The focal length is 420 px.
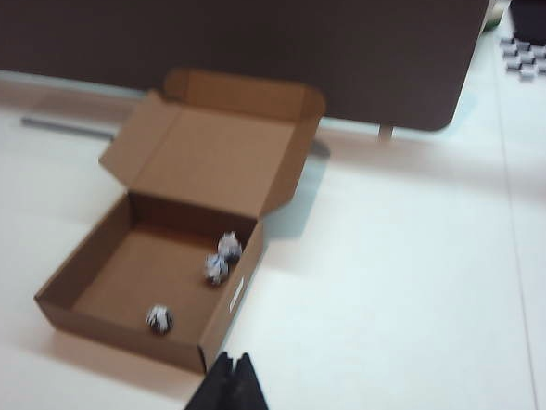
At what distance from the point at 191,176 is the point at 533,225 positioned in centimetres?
50.2

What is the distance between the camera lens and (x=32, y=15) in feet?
2.627

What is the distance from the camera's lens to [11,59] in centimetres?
90.0

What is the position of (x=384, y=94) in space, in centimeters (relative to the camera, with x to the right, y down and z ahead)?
(18.7, -18.6, 70.9)

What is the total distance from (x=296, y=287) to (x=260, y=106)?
300 millimetres

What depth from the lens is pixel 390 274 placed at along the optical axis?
1.826ft

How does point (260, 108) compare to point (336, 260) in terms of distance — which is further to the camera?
point (260, 108)

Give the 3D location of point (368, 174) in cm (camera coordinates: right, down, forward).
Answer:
(15.9, -5.0, 70.2)

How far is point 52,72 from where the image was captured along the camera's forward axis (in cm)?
89.7

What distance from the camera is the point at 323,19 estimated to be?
2.140ft

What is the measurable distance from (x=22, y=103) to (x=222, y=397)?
966mm

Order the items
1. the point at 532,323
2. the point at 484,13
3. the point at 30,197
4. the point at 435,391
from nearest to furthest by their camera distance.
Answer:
1. the point at 435,391
2. the point at 532,323
3. the point at 484,13
4. the point at 30,197

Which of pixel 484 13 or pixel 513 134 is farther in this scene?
pixel 513 134

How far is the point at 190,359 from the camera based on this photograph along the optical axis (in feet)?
1.463

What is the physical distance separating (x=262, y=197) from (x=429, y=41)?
34.3 centimetres

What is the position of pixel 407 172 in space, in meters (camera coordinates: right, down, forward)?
(0.225, -0.055, 0.704)

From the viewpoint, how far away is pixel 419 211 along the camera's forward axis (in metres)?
0.638

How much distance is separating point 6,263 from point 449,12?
2.304 feet

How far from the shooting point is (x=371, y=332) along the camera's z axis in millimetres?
497

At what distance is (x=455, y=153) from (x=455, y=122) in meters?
0.099

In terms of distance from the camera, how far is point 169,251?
590 mm

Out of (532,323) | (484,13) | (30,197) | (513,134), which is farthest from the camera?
(513,134)

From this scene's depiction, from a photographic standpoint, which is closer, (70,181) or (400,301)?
(400,301)
